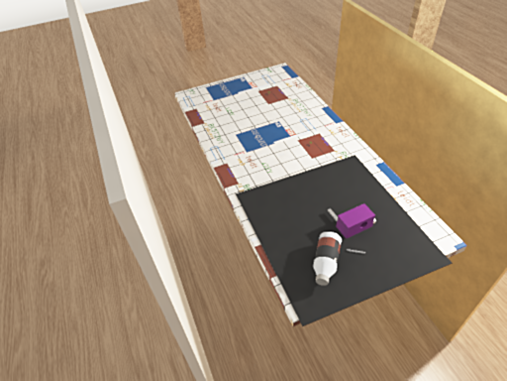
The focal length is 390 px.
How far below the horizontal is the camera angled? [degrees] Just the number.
47
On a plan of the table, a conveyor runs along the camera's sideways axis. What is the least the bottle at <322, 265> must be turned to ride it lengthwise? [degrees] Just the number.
74
